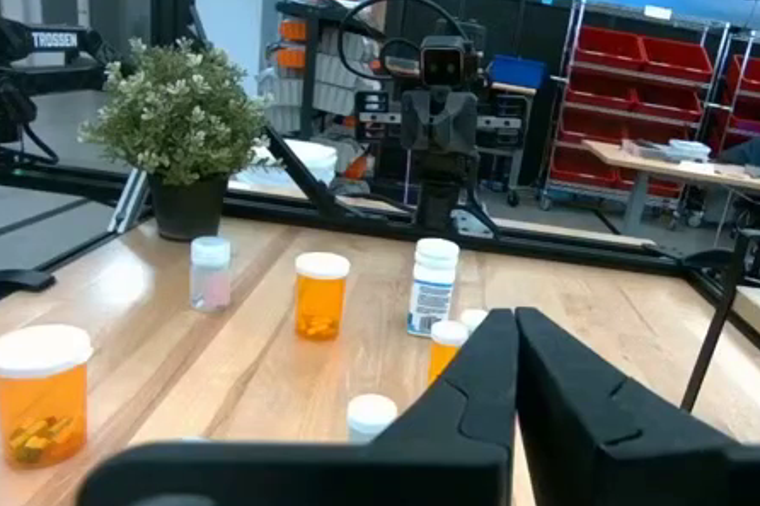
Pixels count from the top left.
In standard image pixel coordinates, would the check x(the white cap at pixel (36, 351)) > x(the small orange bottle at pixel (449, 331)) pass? no
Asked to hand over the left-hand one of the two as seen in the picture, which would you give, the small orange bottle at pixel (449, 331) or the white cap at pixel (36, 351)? the white cap
